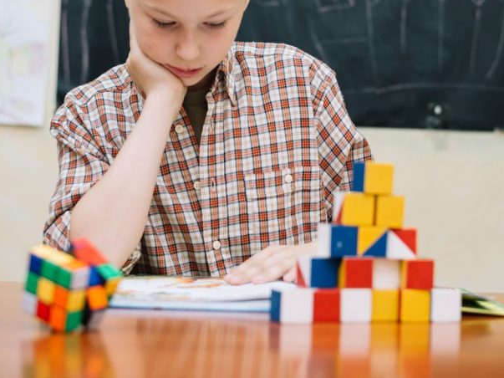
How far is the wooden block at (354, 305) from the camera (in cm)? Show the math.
Endpoints: (356, 288), (356, 323)
Real size ≈ 3.5 cm
Apparent size = 323 − 288 = 35 px
Focal length ≈ 860 px
Distance = focal length × real size ÷ apparent size = 860 × 3.5 ÷ 35 = 86.0 cm
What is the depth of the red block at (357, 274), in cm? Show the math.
Endpoints: (338, 272), (372, 272)
Real size ≈ 3.5 cm
Apparent size = 372 − 338 = 34 px
Distance = focal length × real size ÷ apparent size = 860 × 3.5 ÷ 34 = 88.5 cm
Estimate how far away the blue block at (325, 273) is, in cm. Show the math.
Endpoints: (310, 273), (339, 273)
Real size ≈ 3.0 cm
Apparent size = 339 − 310 = 29 px
Distance = focal length × real size ÷ apparent size = 860 × 3.0 ÷ 29 = 89.0 cm
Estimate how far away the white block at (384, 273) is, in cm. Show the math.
Endpoints: (386, 259), (386, 289)
Real size ≈ 3.1 cm
Apparent size = 289 − 259 = 30 px
Distance = focal length × real size ÷ apparent size = 860 × 3.1 ÷ 30 = 88.9 cm
